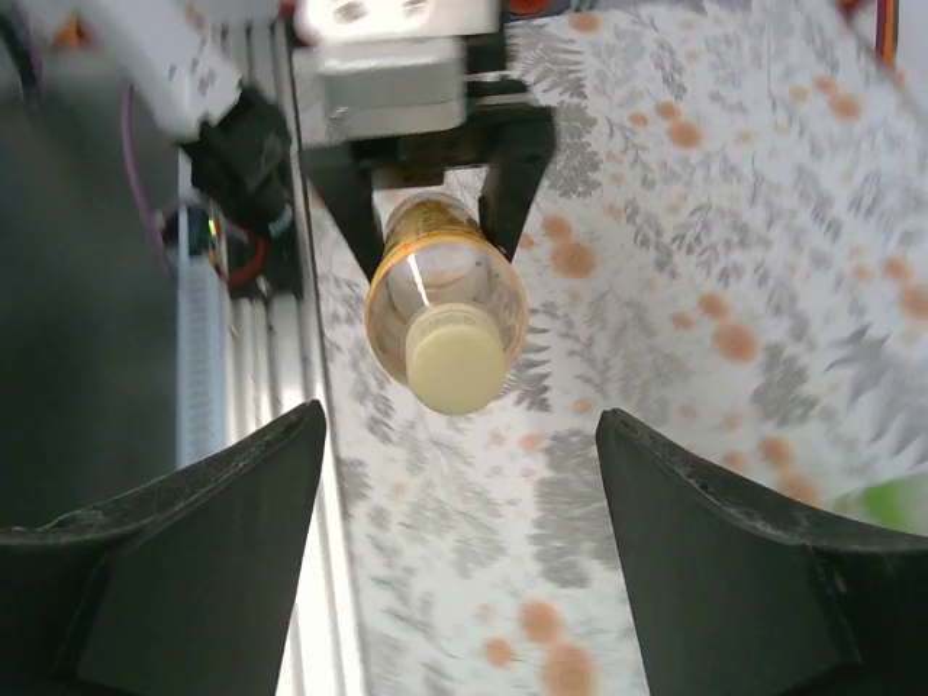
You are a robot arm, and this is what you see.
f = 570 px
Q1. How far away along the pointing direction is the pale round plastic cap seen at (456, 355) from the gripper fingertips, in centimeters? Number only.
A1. 2.3

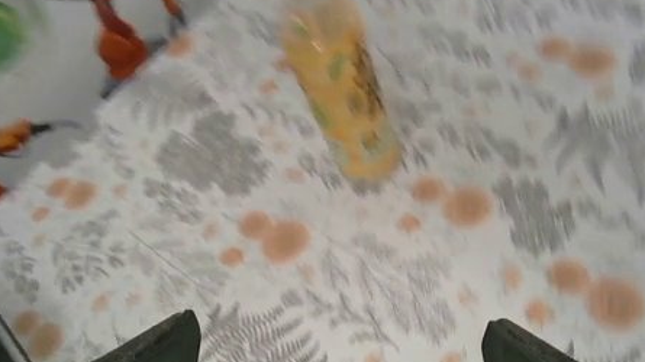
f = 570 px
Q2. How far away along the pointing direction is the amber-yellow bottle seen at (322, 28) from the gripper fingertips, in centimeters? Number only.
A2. 30.1

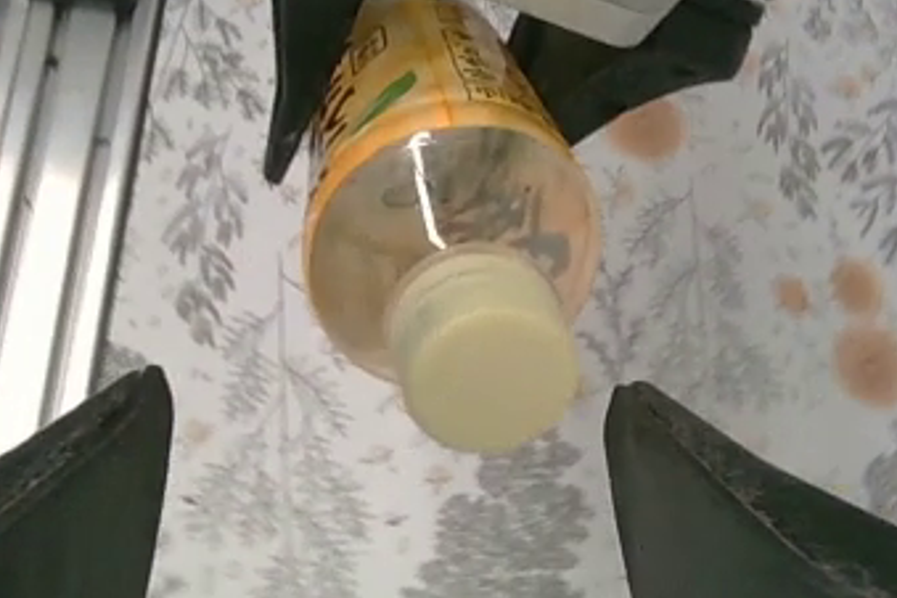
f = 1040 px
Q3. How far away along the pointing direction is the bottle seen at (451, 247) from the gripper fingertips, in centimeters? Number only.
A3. 3.8

